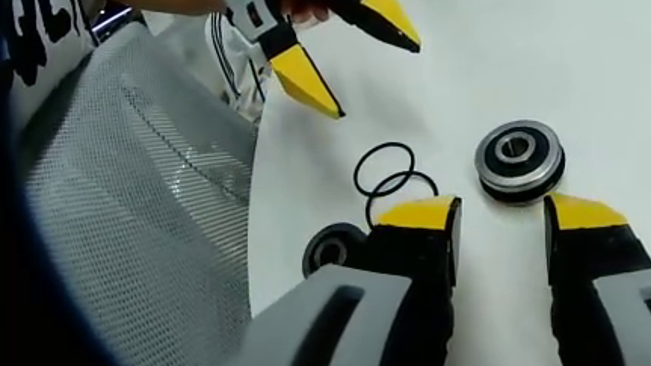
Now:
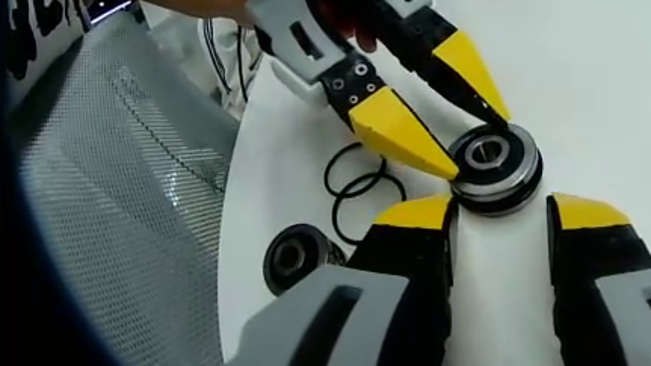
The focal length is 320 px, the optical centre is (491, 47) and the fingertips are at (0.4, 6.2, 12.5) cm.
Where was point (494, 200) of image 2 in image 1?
[522, 191]
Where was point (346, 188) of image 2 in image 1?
[377, 187]
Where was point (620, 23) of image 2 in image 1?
[624, 24]
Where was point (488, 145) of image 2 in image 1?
[515, 141]
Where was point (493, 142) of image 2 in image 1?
[519, 138]
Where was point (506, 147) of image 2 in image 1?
[532, 143]
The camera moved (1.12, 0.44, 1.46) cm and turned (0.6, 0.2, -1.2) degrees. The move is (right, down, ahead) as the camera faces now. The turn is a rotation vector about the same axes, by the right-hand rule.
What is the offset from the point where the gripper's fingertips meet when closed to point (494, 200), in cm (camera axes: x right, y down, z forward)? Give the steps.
In image 1: (522, 191)
Lens distortion: too large to triangulate
Estimated depth: about 11.7 cm
Right of the camera: about 0.1 cm
Down from the camera: about 6.1 cm
Offset = (right, down, depth) - fingertips = (0.1, 6.1, 11.7) - (0.4, 6.2, 12.5) = (-0.3, -0.1, -0.8) cm
Between the fingers? yes
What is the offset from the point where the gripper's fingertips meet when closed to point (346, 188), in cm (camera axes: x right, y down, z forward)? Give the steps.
In image 1: (377, 187)
Lens distortion: too large to triangulate
Estimated depth: about 15.2 cm
Right of the camera: about -8.0 cm
Down from the camera: about 7.8 cm
Offset = (right, down, depth) - fingertips = (-8.0, 7.8, 15.2) - (0.4, 6.2, 12.5) = (-8.4, 1.6, 2.7) cm
Between the fingers? no
